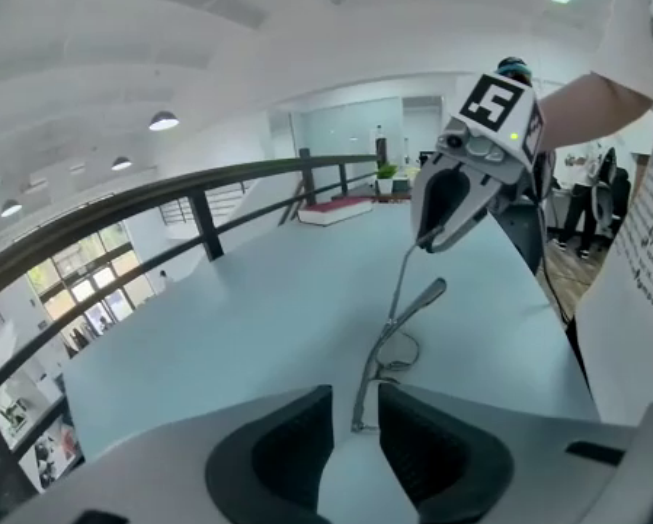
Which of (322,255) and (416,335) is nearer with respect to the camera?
(416,335)

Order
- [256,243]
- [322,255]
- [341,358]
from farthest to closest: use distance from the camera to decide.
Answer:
[256,243]
[322,255]
[341,358]

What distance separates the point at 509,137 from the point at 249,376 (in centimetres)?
37.0

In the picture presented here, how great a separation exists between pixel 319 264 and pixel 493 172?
394 millimetres

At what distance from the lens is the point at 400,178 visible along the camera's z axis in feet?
5.102

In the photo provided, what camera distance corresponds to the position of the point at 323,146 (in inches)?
207.22

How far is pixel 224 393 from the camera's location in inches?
8.71

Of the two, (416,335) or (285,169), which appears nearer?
(416,335)

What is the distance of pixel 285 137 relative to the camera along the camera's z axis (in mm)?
5258

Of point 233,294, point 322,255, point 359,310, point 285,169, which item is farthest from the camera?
point 285,169

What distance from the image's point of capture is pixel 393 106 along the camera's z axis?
4.422 metres

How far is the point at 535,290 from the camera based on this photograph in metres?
0.283

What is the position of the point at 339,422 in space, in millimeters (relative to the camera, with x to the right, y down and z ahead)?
(9, 150, 173)

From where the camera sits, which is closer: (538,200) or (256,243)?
(538,200)

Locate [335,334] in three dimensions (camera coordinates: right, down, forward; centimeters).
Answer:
(1.1, 9.9, 28.9)

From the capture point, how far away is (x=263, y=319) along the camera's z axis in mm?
346

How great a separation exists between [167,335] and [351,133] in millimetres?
5662

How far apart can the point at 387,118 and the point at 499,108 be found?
5.600 m

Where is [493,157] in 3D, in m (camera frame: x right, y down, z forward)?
(0.160, -0.108, 0.170)

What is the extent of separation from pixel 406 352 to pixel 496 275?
0.895 feet

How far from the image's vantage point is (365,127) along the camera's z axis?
15.590 feet

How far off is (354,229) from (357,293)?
0.389m

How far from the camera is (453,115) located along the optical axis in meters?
0.186
